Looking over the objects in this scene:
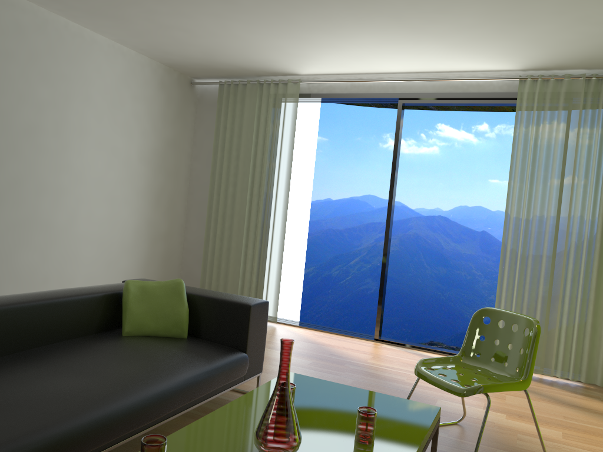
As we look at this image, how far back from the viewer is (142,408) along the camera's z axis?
2233mm

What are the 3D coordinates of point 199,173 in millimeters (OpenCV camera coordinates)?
(-1186, -615, 6097)

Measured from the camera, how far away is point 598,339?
433 cm

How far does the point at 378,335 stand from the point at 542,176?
213cm

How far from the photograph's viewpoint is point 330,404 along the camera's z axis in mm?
2349

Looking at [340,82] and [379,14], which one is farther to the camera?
[340,82]

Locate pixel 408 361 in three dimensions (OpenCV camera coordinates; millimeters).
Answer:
(935, 1187, 4568)

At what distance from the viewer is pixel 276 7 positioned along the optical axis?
3.72 m

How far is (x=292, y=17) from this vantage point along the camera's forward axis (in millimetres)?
3866

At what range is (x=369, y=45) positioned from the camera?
14.1ft

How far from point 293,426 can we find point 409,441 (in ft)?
1.77

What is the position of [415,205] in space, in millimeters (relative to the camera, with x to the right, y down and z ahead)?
(2438, -447, 11173)

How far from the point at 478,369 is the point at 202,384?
60.4 inches

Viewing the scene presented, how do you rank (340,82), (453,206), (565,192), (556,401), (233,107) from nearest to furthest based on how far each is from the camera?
1. (556,401)
2. (565,192)
3. (340,82)
4. (233,107)
5. (453,206)

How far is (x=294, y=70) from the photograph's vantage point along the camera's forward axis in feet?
17.4

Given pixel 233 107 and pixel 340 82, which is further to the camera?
pixel 233 107

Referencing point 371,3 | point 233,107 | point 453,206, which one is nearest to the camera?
point 371,3

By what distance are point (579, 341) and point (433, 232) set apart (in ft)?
22.2

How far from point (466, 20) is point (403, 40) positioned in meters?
0.61

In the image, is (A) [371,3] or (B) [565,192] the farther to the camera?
(B) [565,192]

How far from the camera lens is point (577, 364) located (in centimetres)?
437

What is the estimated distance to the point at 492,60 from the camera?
4.40 meters

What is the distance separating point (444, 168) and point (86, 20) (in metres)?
8.20
